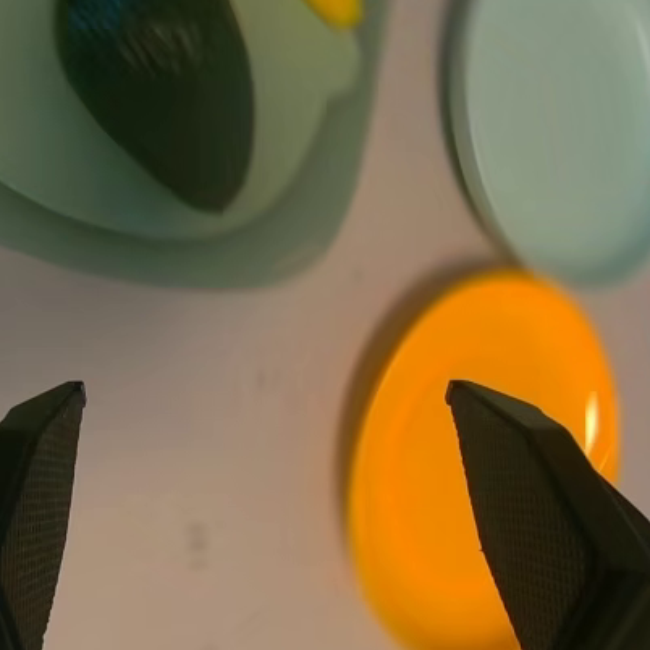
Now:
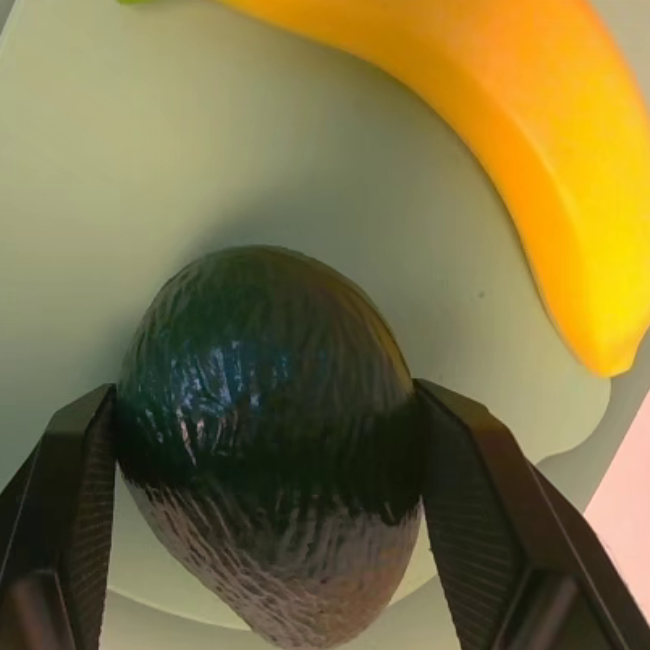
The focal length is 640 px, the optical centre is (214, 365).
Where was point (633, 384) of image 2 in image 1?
[381, 48]
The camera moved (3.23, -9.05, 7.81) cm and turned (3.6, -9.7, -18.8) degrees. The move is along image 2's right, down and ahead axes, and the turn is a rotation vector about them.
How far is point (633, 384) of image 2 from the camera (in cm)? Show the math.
Match in image 1: (381, 48)
Lens distortion: small
With the camera's turn undone = (381, 48) rotated by (-3.6, 9.7, 18.8) degrees = (589, 166)
Shift in y = 166 - 384 = -218 px
Pixels from centre = 166 - 365 = -199 px
Depth = (focal length * move down - pixels from centre * move ahead) / shift = (640 * (-9.05) - (-199) * 7.81) / (-218) = (-5792 - (-1554.19)) / (-218) = -4237.81 / (-218) = 19.4 cm
